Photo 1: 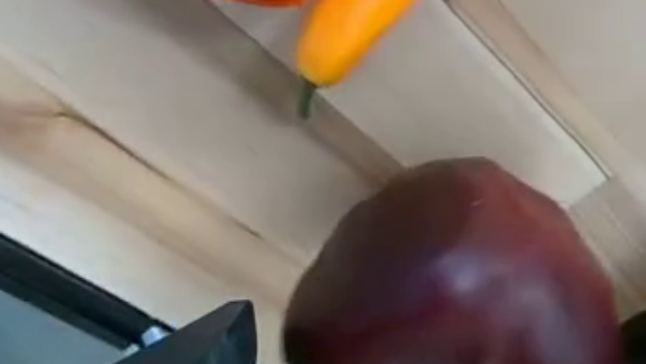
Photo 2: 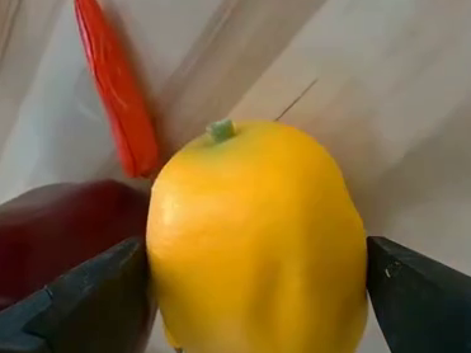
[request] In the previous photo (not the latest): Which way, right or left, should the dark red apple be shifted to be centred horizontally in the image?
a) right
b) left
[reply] b
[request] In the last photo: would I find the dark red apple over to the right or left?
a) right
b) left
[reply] b
